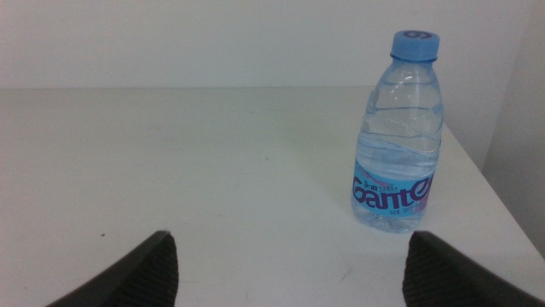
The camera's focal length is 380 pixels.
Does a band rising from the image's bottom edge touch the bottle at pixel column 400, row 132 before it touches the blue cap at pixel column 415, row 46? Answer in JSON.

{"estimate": "yes"}

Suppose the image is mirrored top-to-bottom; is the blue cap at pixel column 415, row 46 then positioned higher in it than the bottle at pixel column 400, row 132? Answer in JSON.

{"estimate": "no"}

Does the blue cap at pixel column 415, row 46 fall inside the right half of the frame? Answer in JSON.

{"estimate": "yes"}

